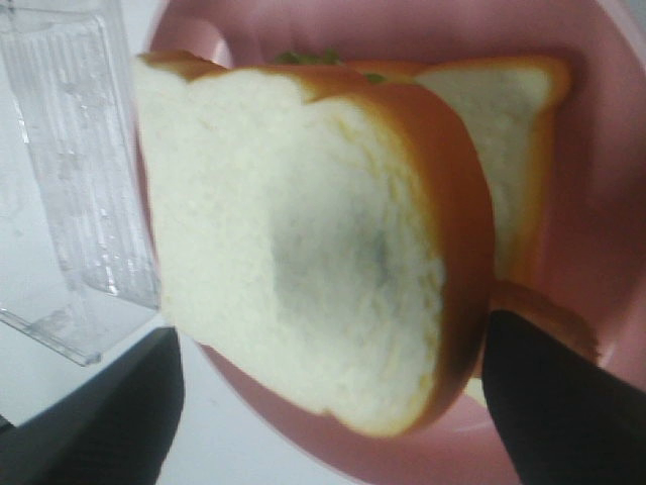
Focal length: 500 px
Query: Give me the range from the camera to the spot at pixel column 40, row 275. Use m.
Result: 0.385 m.
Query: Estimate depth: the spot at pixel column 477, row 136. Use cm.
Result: 13.8 cm.
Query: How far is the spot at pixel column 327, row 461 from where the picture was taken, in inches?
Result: 8.3 in.
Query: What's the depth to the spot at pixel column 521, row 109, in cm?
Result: 12.9 cm.
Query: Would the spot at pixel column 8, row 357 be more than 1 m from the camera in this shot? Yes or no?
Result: No.
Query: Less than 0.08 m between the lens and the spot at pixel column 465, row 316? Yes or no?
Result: No.
